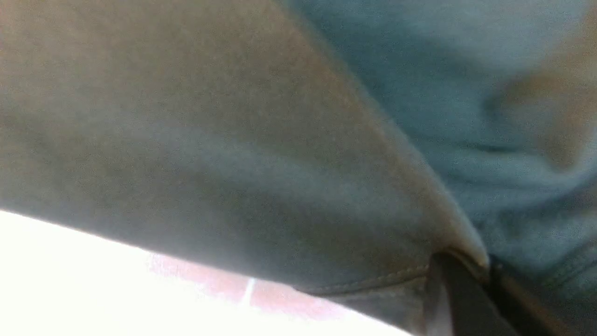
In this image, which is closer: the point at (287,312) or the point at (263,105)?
The closer one is the point at (263,105).
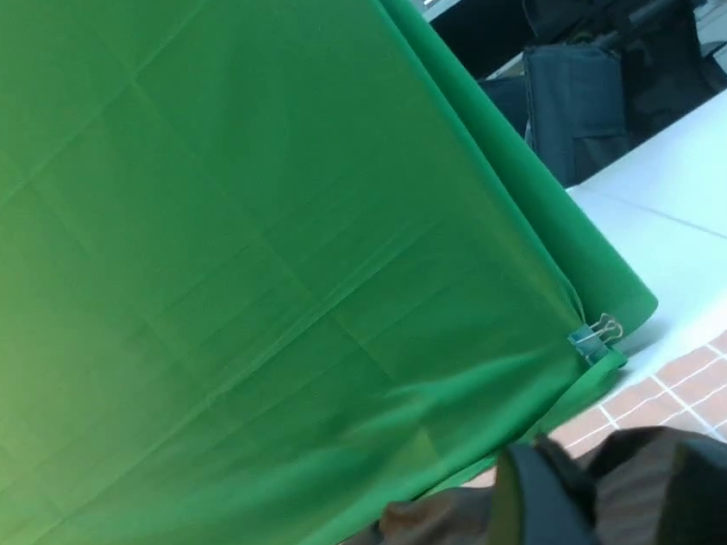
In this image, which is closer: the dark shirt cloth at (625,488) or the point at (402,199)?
The closer one is the dark shirt cloth at (625,488).
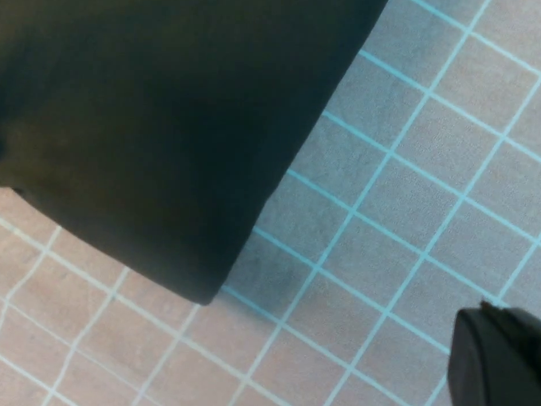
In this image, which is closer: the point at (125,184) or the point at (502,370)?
The closer one is the point at (502,370).
